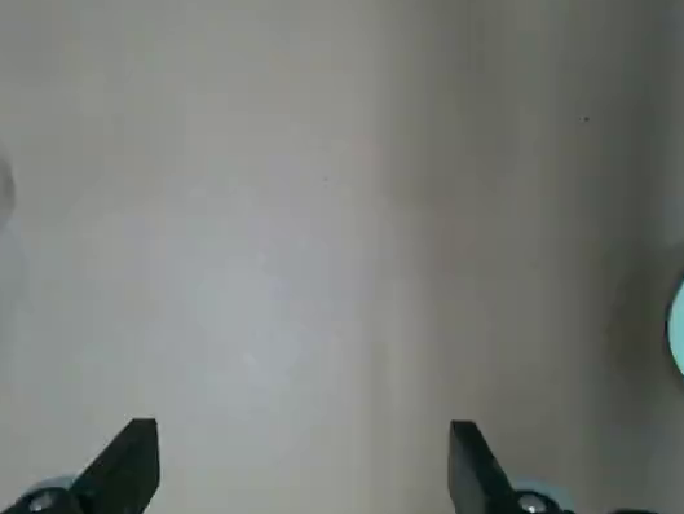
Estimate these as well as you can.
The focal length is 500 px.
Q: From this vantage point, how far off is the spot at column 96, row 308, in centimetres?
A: 60.1cm
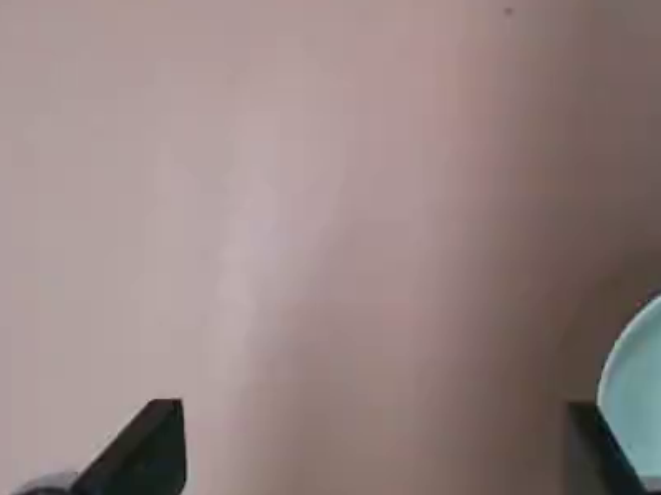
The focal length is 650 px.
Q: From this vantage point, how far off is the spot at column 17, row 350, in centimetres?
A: 54.5cm
